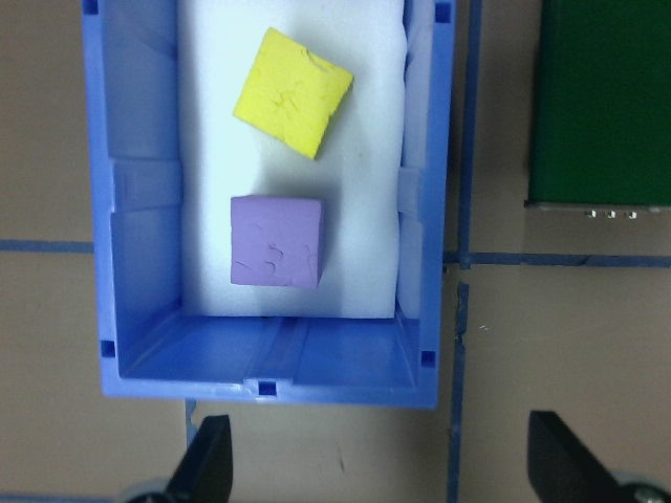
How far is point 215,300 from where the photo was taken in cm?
39.1

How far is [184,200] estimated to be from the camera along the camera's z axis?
15.00 inches

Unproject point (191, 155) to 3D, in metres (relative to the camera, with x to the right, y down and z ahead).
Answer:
(-0.115, -0.075, 0.377)

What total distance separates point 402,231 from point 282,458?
0.24 meters

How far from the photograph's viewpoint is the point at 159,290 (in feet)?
1.15

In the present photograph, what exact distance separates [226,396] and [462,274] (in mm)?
225

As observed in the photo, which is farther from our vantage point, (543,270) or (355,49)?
(543,270)

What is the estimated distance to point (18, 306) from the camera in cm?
43.4

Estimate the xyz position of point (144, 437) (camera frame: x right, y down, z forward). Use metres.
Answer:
(-0.181, 0.172, 0.450)

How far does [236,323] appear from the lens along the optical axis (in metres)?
0.39

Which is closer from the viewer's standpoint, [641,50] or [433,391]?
[433,391]

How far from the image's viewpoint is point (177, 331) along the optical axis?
0.37m

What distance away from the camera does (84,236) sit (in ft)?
1.39

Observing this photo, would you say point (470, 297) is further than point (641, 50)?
Yes

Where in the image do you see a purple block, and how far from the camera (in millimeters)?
(277, 240), 323 millimeters

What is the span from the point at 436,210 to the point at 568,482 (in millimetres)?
177

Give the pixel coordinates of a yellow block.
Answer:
[291,91]

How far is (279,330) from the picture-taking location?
0.37 meters

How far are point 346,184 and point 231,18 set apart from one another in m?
0.15
